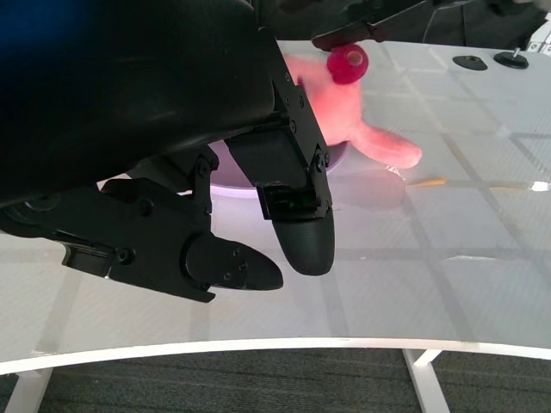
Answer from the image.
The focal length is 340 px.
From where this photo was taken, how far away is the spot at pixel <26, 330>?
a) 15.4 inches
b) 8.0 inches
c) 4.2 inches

b

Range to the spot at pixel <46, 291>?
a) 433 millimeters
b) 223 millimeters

b

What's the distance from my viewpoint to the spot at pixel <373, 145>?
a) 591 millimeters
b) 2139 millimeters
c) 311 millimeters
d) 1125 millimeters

c

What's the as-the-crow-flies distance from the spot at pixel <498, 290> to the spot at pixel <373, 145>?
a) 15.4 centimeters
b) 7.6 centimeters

a

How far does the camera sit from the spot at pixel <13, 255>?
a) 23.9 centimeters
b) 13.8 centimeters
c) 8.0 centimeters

a

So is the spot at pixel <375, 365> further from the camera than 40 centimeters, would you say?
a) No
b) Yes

b

